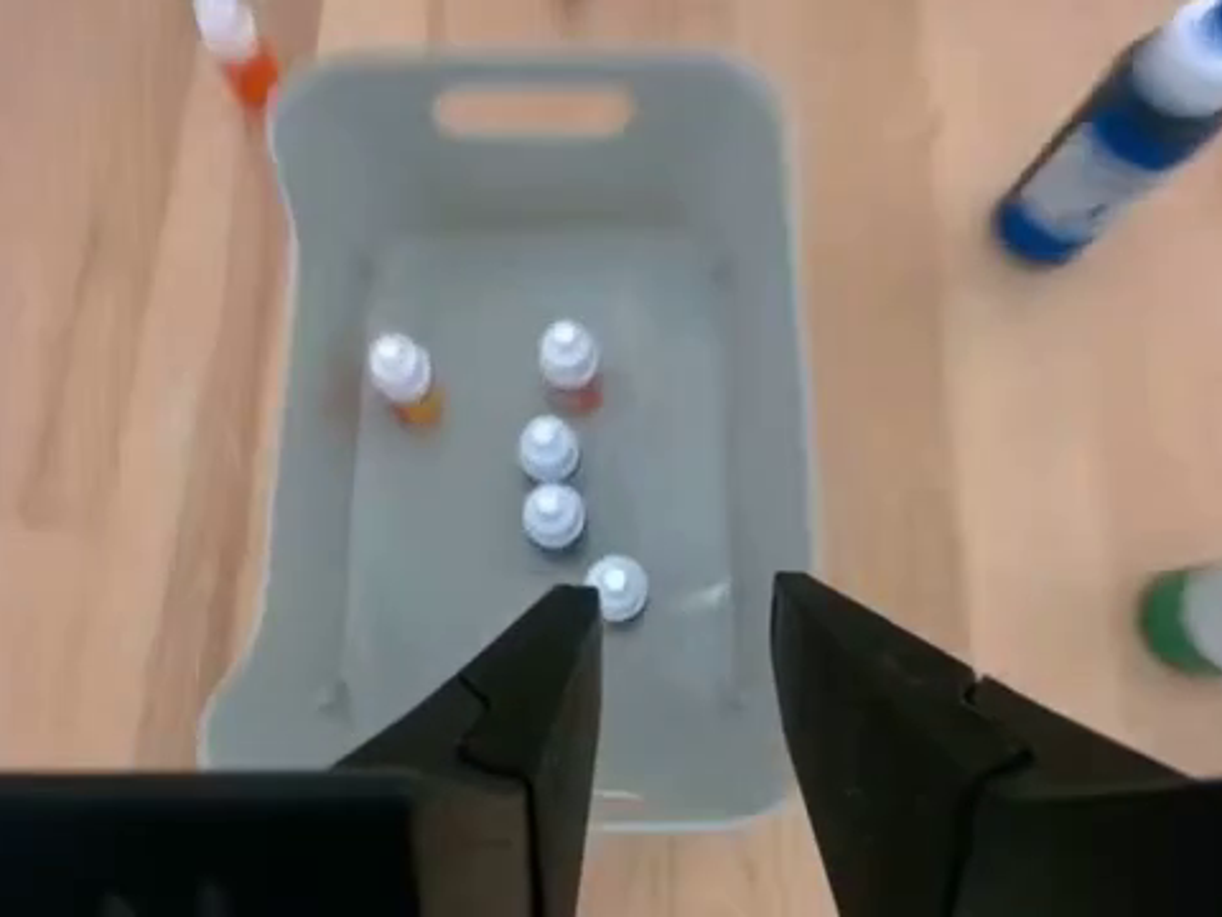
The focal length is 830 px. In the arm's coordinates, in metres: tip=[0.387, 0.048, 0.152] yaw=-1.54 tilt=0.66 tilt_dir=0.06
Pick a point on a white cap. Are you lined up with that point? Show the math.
White cap: at (617, 576)
Spot straight below the gripper: (654, 665)
Error right in the image ≈ -0.010 m
Error up in the image ≈ 0.025 m
Image right, in the arm's axes = (cos(yaw), sin(yaw)) = (cos(-1.54), sin(-1.54)) = (0.031, -1.000)
Image up, in the arm's axes = (-sin(yaw), cos(yaw)) = (1.000, 0.031)
Move = error right × image right + error up × image up = -0.010 × (0.031, -1.000) + 0.025 × (1.000, 0.031) = (0.025, 0.011) m
Target = tip + move = (0.387, 0.048) + (0.025, 0.011) = (0.412, 0.059) m
Distance to move = √(0.025² + 0.011²) = 0.027 m
Lined up (within 0.02 m)? 0.027 ≥ 0.02, so no
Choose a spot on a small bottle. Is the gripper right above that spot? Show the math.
Small bottle: at (395, 360)
Spot straight below the gripper: (654, 665)
Error right in the image ≈ -0.075 m
Error up in the image ≈ 0.085 m
Image right, in the arm's axes = (cos(yaw), sin(yaw)) = (cos(-1.54), sin(-1.54)) = (0.031, -1.000)
Image up, in the arm's axes = (-sin(yaw), cos(yaw)) = (1.000, 0.031)
Move = error right × image right + error up × image up = -0.075 × (0.031, -1.000) + 0.085 × (1.000, 0.031) = (0.083, 0.078) m
Target = tip + move = (0.387, 0.048) + (0.083, 0.078) = (0.470, 0.126) m
Distance to move = √(0.083² + 0.078²) = 0.114 m
Lined up (within 0.02 m)? 0.114 ≥ 0.02, so no
